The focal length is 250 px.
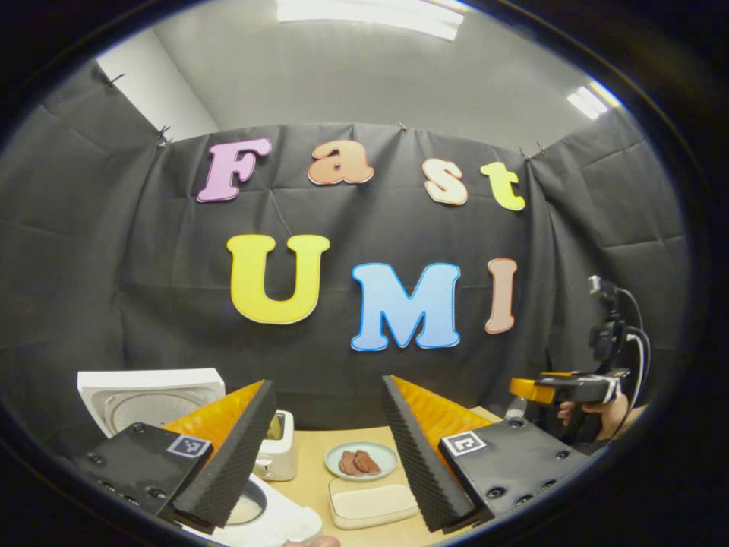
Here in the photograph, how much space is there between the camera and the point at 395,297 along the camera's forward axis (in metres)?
0.59

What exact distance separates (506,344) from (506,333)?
4.0cm

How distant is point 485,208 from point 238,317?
31.37 inches

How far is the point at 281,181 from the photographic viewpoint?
0.58 m

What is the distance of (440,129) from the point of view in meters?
1.48

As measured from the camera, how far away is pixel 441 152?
2.212 ft

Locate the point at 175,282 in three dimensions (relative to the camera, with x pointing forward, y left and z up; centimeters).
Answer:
(50.3, 49.7, -2.5)

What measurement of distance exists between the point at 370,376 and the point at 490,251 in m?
0.53

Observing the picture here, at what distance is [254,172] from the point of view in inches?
22.46

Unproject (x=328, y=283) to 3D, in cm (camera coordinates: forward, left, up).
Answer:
(57.8, 8.6, -2.8)

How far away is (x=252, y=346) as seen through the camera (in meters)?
0.53

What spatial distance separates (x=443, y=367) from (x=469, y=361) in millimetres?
92

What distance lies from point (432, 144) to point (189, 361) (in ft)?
3.42

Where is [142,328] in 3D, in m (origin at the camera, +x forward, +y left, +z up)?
(0.466, 0.634, -0.184)

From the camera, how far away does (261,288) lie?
542 mm

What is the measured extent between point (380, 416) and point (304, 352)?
311 mm

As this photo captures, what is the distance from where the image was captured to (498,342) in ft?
2.17

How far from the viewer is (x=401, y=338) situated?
1.946ft
